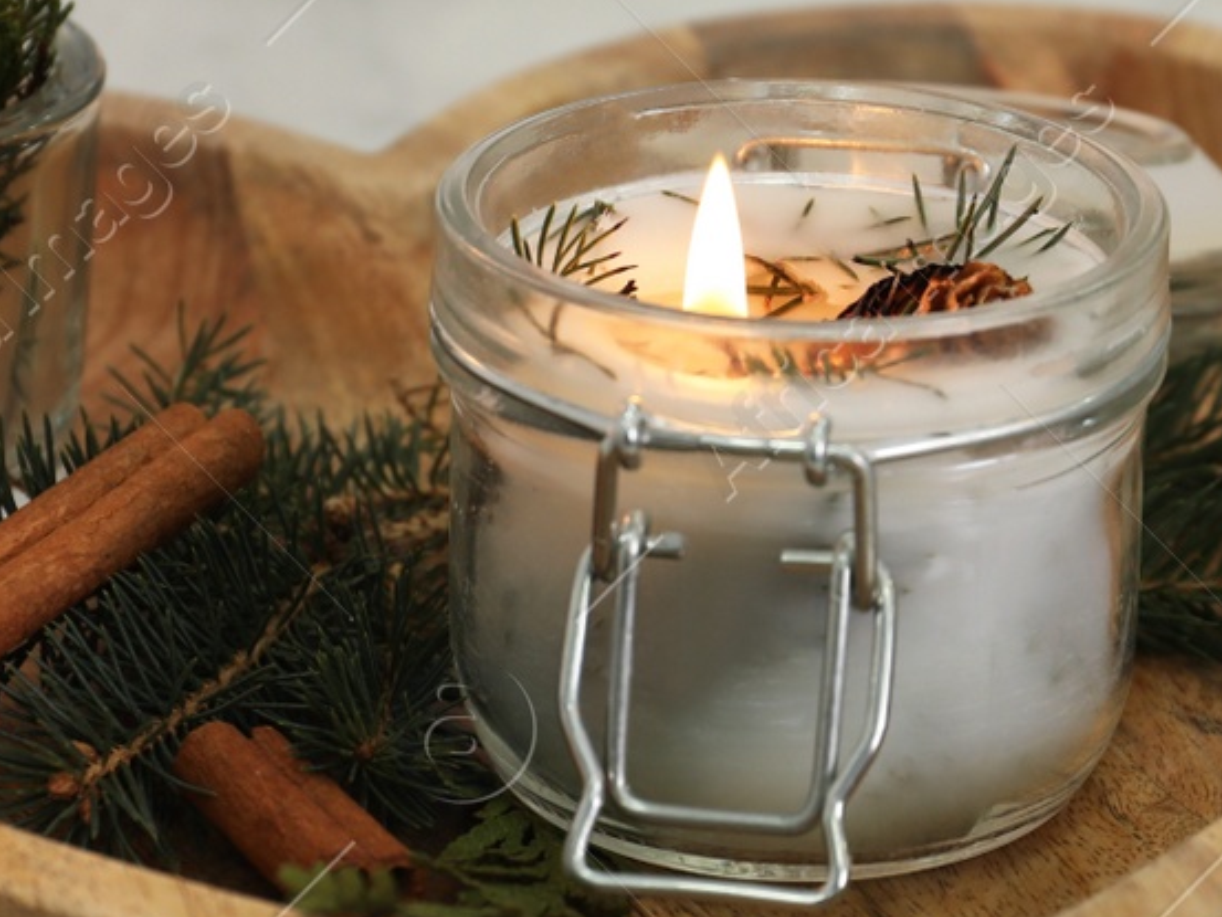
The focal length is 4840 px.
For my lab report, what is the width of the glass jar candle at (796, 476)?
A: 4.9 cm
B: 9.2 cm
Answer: B
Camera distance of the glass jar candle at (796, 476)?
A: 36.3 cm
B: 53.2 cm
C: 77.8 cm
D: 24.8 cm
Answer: B
